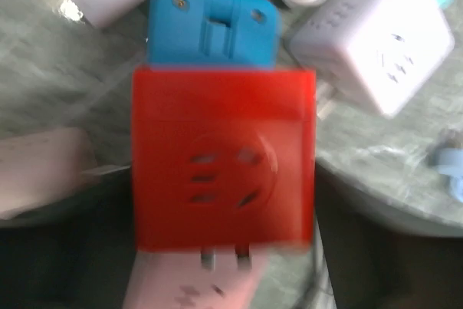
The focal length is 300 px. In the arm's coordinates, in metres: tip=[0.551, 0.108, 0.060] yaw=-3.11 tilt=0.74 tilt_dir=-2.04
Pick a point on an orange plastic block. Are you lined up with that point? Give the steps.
Orange plastic block: at (224, 139)
Where the gripper would land if lowered vertically: (232, 162)
Error right in the image ≈ -0.018 m
Error up in the image ≈ 0.026 m
Image right, in the arm's axes = (cos(yaw), sin(yaw)) = (cos(-3.11), sin(-3.11)) = (-1.000, -0.032)
Image up, in the arm's axes = (-sin(yaw), cos(yaw)) = (0.032, -1.000)
Move = error right × image right + error up × image up = -0.018 × (-1.000, -0.032) + 0.026 × (0.032, -1.000) = (0.019, -0.025) m
Target = tip + move = (0.551, 0.108) + (0.019, -0.025) = (0.570, 0.083) m
Distance to move = √(0.019² + (-0.025)²) = 0.031 m
Lined up (within 0.02 m)? 0.031 ≥ 0.02, so no
